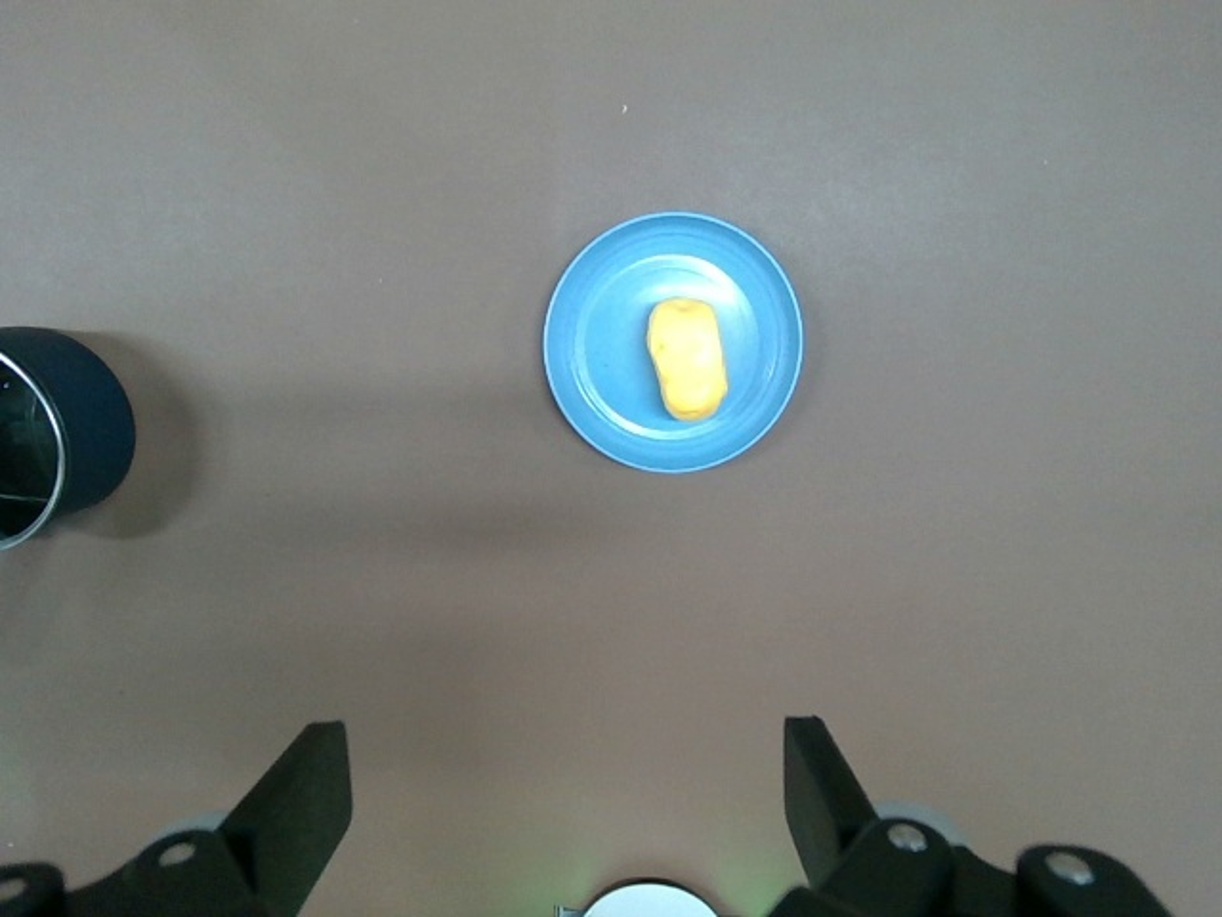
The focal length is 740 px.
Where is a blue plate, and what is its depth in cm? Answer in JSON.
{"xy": [659, 256], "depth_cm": 56.6}
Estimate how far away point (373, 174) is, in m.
0.568
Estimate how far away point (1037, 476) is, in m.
0.592
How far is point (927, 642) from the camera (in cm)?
63.0
